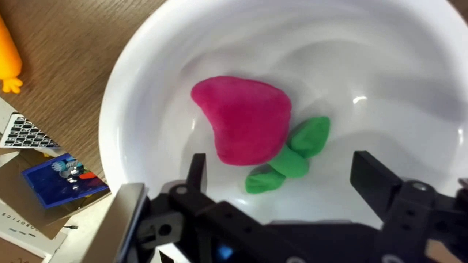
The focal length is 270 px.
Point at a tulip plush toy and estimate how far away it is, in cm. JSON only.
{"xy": [244, 105], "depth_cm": 17.0}
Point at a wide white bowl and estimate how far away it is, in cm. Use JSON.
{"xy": [364, 57], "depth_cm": 15.8}
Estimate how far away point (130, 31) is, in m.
0.19
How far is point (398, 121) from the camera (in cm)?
16.6
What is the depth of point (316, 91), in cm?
18.8
